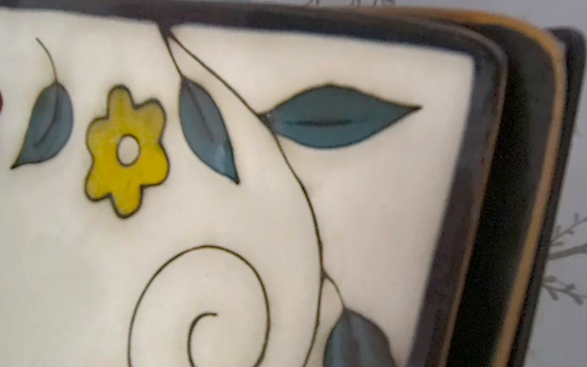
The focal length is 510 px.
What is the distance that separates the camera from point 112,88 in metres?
0.163

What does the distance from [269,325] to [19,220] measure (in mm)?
106

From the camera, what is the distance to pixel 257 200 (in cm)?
12.9

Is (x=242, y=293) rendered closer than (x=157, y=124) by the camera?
Yes

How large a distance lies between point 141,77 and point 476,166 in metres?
0.102

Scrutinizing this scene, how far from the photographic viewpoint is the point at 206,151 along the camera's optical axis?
0.141 metres

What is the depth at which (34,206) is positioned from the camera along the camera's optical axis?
0.176m

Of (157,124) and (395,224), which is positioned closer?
(395,224)

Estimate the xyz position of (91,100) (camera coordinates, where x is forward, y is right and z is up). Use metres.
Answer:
(0.168, -0.062, 0.023)

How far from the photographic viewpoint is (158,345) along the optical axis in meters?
0.138

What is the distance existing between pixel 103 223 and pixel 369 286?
0.296ft

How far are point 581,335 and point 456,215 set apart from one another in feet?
0.181

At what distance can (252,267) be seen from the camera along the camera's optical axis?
4.98 inches

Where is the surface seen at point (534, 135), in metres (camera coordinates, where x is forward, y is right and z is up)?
(0.097, 0.047, 0.009)

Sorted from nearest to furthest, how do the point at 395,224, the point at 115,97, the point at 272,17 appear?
the point at 395,224 → the point at 272,17 → the point at 115,97

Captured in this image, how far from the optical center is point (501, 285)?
0.094m

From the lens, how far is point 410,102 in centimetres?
11.1

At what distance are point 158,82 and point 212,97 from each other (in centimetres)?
2.1

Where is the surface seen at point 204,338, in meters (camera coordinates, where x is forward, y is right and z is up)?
(0.130, -0.023, -0.038)

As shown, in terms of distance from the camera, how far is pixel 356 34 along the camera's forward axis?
123mm

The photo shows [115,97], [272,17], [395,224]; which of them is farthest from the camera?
[115,97]

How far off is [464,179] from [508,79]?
22 millimetres

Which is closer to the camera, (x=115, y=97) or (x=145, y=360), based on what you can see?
(x=145, y=360)
